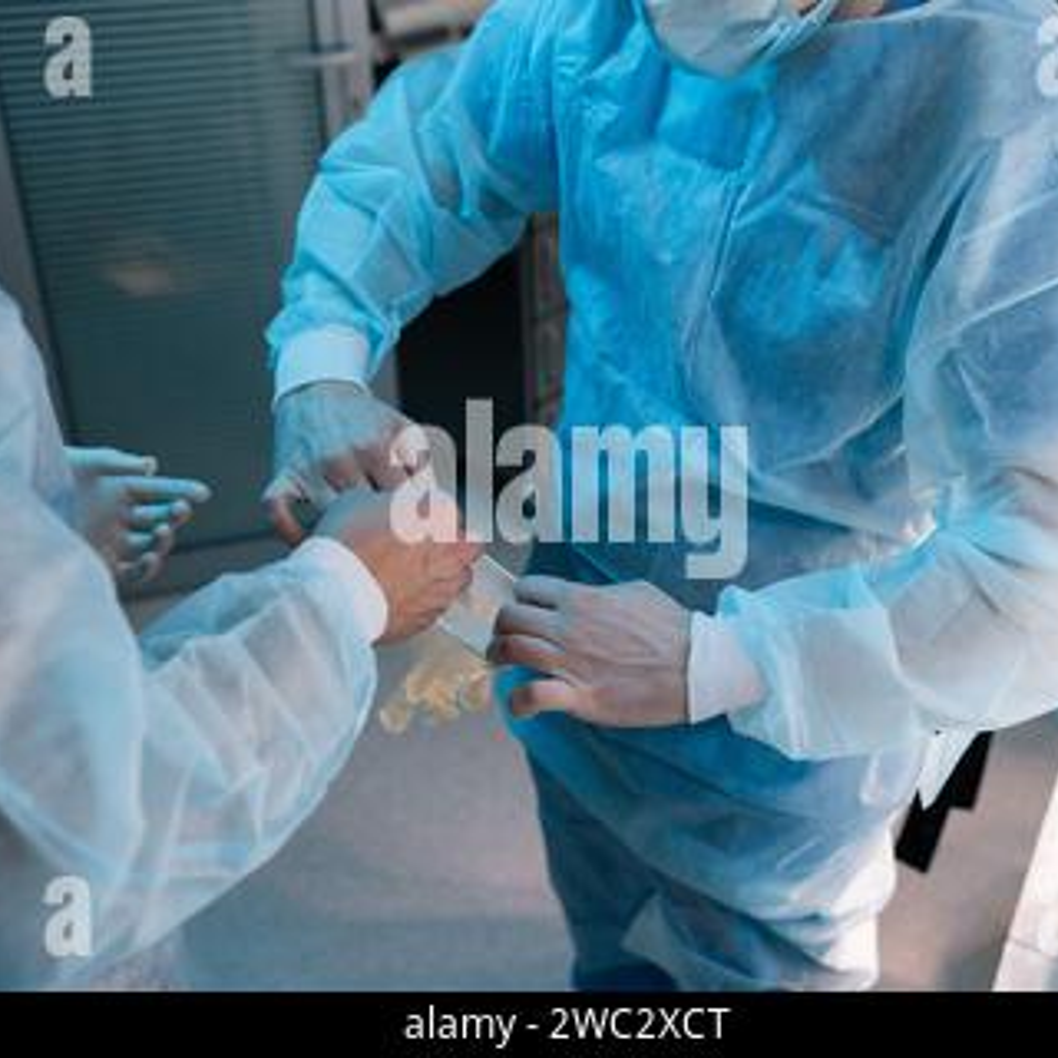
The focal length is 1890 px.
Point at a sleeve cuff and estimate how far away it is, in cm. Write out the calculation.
Location: (348, 583)
Edges: (312, 537), (385, 629)
Span in pixels = √((385 − 312)² + (629 − 537)²) = 117 px
Physical span ≈ 8.5 cm
Depth = focal length × physical span ÷ span in pixels = 1890 × 8.5 ÷ 117 = 137.3 cm
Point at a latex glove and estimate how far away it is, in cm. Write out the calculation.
Location: (596, 652)
Edges: (497, 626), (686, 676)
Span in pixels = √((686 − 497)² + (676 − 626)²) = 196 px
Physical span ≈ 15.1 cm
Depth = focal length × physical span ÷ span in pixels = 1890 × 15.1 ÷ 196 = 145.6 cm
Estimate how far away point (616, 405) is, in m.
1.586
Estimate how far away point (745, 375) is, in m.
1.484
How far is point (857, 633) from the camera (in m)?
1.427
